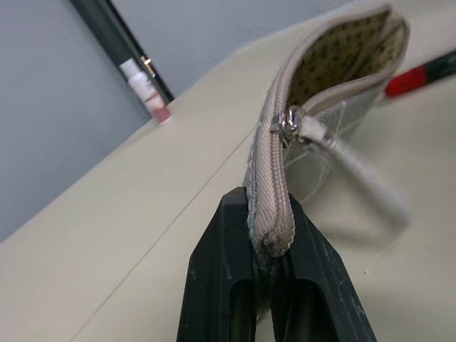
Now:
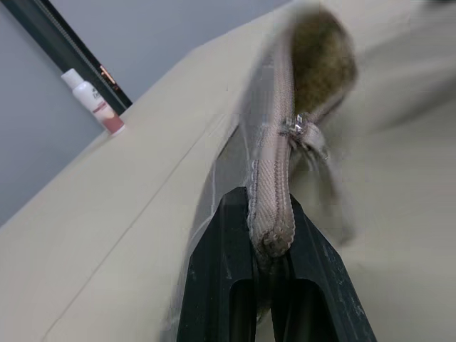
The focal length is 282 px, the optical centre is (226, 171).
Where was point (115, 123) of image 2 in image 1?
[164, 113]
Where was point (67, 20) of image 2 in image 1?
[122, 13]
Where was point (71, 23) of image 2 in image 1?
[126, 16]
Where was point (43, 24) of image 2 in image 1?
[101, 16]
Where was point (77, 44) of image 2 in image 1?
[129, 36]
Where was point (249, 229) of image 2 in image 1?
on the gripper
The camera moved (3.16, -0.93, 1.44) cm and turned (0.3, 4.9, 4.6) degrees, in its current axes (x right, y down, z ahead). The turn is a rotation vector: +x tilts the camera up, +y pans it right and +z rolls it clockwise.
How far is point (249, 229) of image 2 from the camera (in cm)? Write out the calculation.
Same point in image 1: it moves with the camera, so can't triangulate
Estimated depth ≈ 6.7 cm
